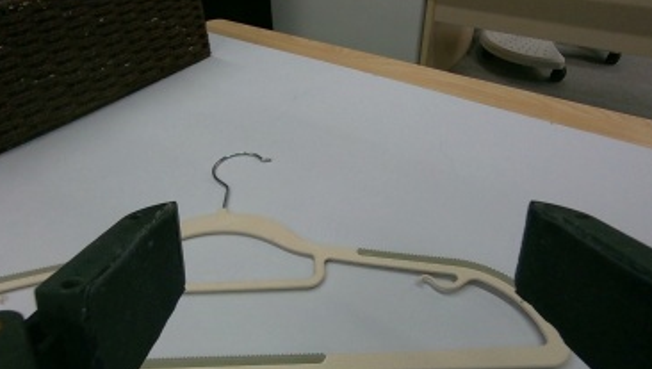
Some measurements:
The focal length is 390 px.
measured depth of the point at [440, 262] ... 25.6 centimeters
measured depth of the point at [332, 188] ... 32.0 centimeters
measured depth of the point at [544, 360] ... 20.2 centimeters
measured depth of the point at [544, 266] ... 8.7 centimeters
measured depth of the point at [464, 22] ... 139.0 centimeters
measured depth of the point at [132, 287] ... 7.1 centimeters
